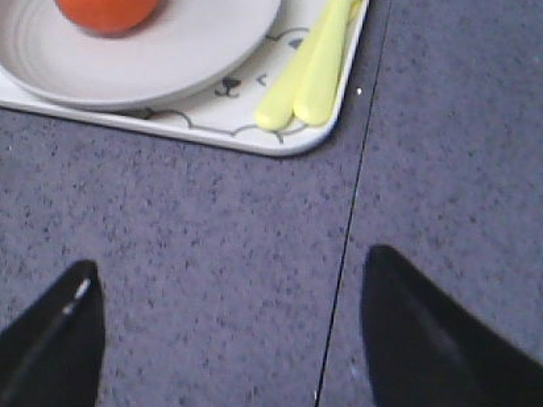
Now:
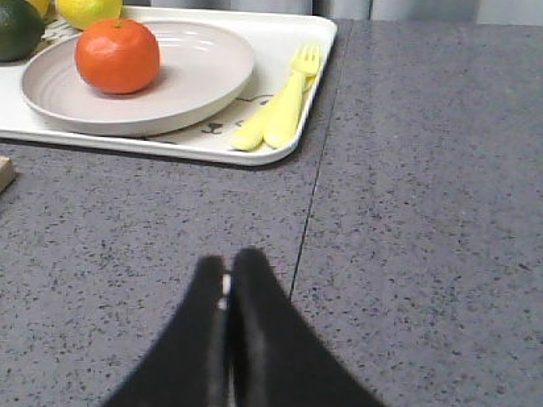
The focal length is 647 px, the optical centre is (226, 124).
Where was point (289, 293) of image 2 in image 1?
[321, 366]
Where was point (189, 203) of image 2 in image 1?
[199, 213]
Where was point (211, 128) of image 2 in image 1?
[226, 87]
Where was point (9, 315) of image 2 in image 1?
out of view
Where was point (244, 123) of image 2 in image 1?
[269, 81]
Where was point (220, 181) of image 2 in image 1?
[238, 175]
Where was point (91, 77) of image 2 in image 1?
[72, 15]
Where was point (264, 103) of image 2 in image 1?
[295, 44]
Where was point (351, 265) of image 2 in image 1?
hidden
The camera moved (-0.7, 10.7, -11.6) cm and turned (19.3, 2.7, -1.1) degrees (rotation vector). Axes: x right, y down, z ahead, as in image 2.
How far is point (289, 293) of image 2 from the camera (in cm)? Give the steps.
In image 1: (321, 366)
Lens distortion: small
With the camera's turn undone = (321, 366) rotated by (-19.3, -2.7, 1.1) degrees = (299, 662)
Parallax in y = 662 - 293 = 369 px
Pixels from centre = 662 - 124 = 538 px
Depth = (focal length * move down - pixels from centre * move ahead) / parallax = (647 * 10.7 - 538 * (-11.6)) / 369 = (6922.9 - (-6240.8)) / 369 = 13163.7 / 369 = 35.7 cm
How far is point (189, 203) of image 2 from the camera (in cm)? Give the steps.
In image 1: (199, 213)
Lens distortion: small
With the camera's turn undone = (199, 213) rotated by (-19.3, -2.7, 1.1) degrees = (159, 455)
Parallax in y = 455 - 203 = 252 px
Pixels from centre = 455 - 124 = 331 px
Depth = (focal length * move down - pixels from centre * move ahead) / parallax = (647 * 10.7 - 331 * (-11.6)) / 252 = (6922.9 - (-3839.6)) / 252 = 10762.5 / 252 = 42.7 cm
